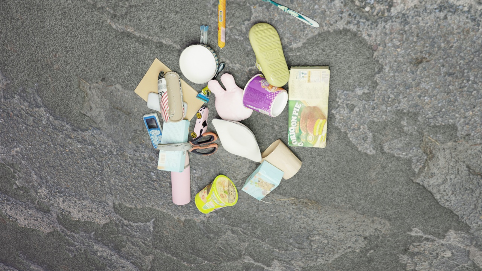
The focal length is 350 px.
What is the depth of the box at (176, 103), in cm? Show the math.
Edges: (167, 72), (173, 121)
Actual size: about 15.8 cm
Size in the image = sqrt((173 - 167)^2 + (121 - 72)^2) = 49 px
Depth = focal length * actual size / size in the image = 350 * 15.8 / 49 = 112.9 cm
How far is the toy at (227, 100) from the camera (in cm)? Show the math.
Edges: (222, 74), (244, 119)
Actual size: about 15.5 cm
Size in the image = sqrt((244 - 222)^2 + (119 - 74)^2) = 50 px
Depth = focal length * actual size / size in the image = 350 * 15.5 / 50 = 108.5 cm
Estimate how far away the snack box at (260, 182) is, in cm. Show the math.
Edges: (273, 165), (252, 196)
Actual size: about 12.2 cm
Size in the image = sqrt((273 - 252)^2 + (196 - 165)^2) = 37 px
Depth = focal length * actual size / size in the image = 350 * 12.2 / 37 = 115.4 cm
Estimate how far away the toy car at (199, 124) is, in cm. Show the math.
Edges: (205, 106), (196, 137)
Actual size: about 10.6 cm
Size in the image = sqrt((205 - 196)^2 + (137 - 106)^2) = 32 px
Depth = focal length * actual size / size in the image = 350 * 10.6 / 32 = 115.9 cm
